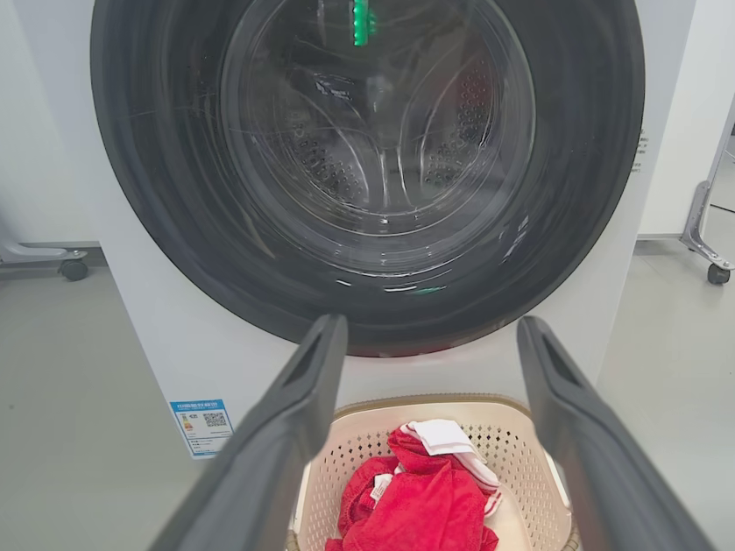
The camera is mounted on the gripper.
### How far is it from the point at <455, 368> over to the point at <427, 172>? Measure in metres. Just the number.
0.249

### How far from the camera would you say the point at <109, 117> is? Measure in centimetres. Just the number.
36.3

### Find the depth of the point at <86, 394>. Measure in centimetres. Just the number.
79.1

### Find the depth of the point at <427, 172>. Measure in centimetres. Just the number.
44.8

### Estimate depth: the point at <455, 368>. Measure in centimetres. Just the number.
53.9

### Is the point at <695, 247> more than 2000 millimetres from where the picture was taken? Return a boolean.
False

